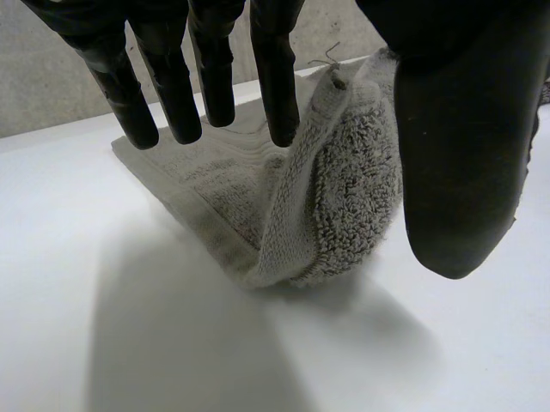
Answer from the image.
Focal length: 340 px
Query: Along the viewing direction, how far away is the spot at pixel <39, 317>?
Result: 16.2 centimeters
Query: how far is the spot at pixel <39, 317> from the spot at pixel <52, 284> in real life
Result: 2.3 centimeters
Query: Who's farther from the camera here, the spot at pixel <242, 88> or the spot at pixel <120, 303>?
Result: the spot at pixel <242, 88>
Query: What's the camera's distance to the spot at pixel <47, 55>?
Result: 55.6 centimeters
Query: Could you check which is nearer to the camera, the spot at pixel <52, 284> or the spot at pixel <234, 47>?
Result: the spot at pixel <52, 284>
